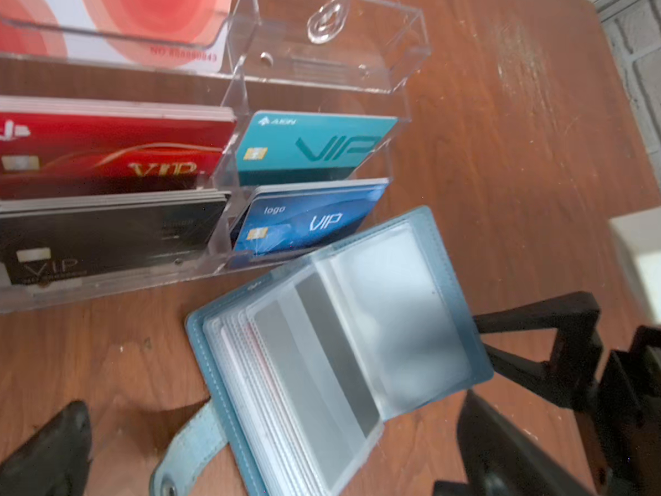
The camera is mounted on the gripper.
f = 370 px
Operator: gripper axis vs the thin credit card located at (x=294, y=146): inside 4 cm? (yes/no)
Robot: Yes
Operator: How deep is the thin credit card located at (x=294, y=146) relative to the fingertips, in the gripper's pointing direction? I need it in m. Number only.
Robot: 0.120
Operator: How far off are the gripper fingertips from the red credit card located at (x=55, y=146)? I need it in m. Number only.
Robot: 0.111
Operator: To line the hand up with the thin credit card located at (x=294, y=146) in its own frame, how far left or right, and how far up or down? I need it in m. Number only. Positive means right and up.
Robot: (0.012, 0.027)
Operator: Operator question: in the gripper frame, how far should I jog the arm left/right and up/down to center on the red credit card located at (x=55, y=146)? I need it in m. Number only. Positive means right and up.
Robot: (-0.077, 0.045)
